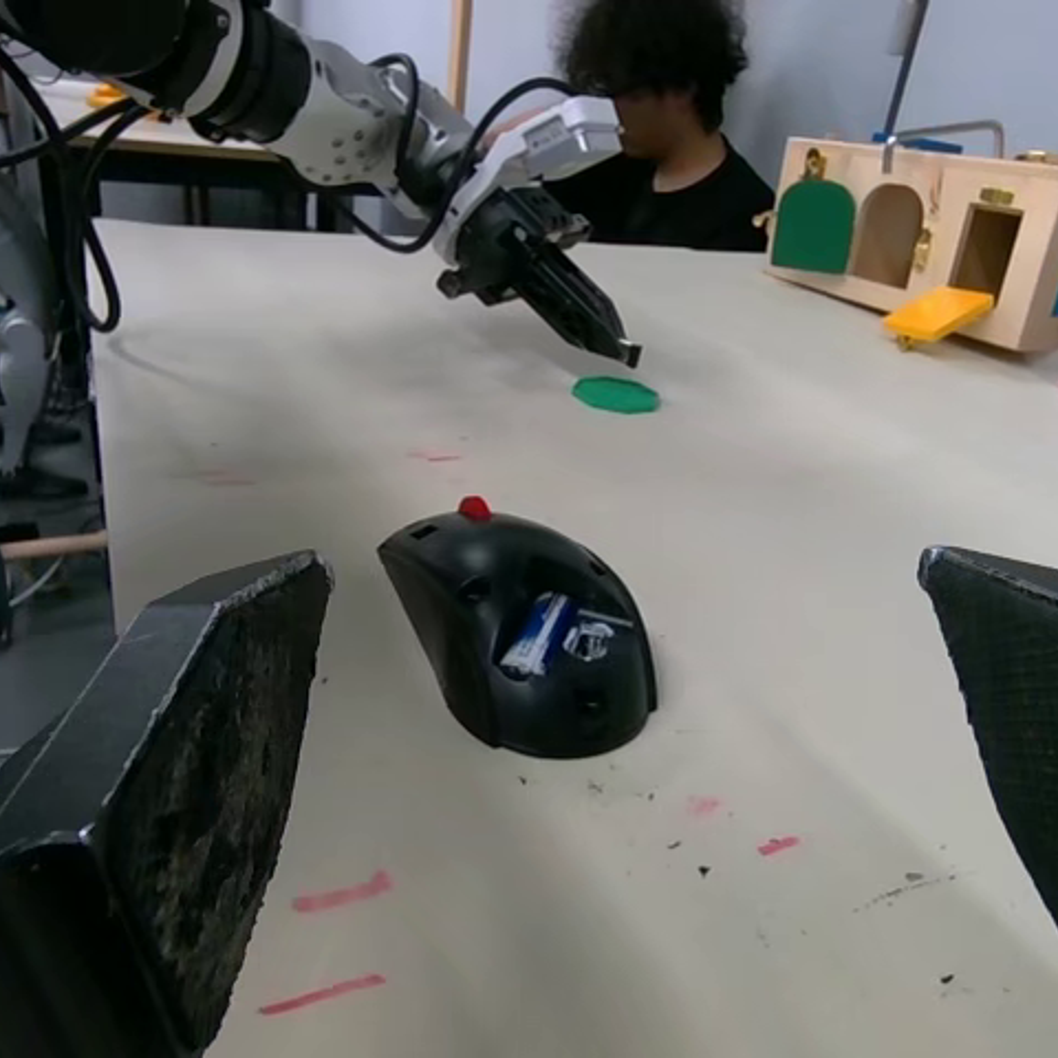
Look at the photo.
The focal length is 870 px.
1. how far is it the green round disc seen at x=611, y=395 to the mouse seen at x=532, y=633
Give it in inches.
10 inches
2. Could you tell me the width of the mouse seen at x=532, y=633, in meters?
0.06 meters
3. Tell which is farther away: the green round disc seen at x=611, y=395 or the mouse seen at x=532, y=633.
The green round disc
